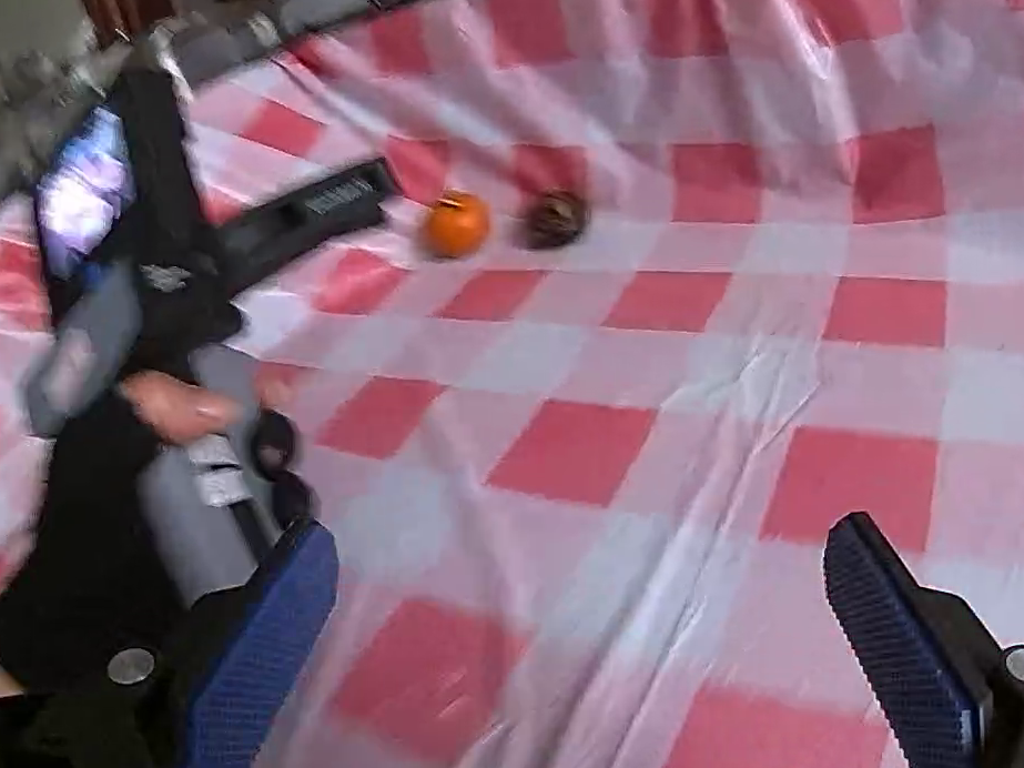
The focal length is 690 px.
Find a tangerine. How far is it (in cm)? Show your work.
Position in the image: (456, 224)
Endpoints: (422, 223), (491, 228)
Span in the image = sqrt((491 - 422)**2 + (228 - 223)**2) = 69 px
Actual span ~ 4.7 cm
Depth = focal length * actual span / span in the image = 690 * 4.7 / 69 = 47.0 cm
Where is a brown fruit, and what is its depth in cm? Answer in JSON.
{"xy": [556, 219], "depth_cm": 43.2}
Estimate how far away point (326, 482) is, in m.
0.299
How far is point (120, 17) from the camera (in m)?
1.311
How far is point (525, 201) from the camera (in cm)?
47.2
